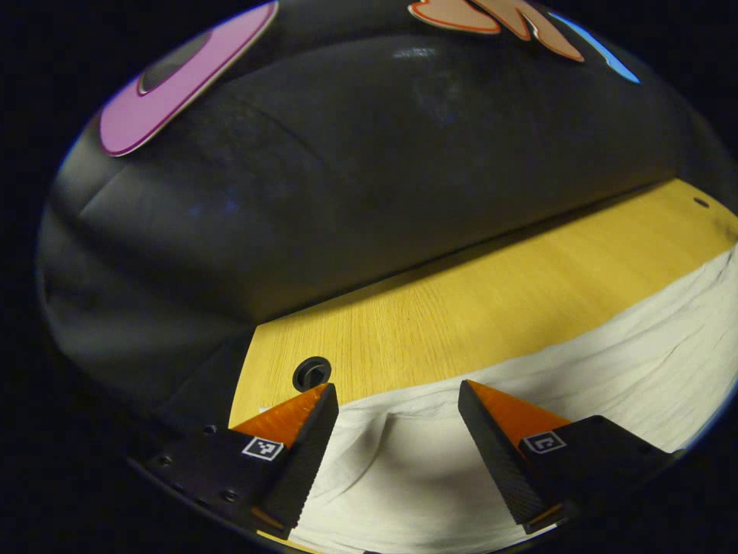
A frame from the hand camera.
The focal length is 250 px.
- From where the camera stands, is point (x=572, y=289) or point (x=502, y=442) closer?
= point (x=502, y=442)
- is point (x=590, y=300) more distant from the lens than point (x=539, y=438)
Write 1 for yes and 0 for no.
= 1
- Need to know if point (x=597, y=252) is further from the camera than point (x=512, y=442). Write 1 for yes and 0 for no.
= 1
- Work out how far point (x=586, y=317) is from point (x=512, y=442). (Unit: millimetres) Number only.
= 139
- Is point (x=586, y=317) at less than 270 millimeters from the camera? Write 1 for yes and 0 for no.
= 1
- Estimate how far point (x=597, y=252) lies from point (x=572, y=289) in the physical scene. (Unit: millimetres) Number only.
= 68
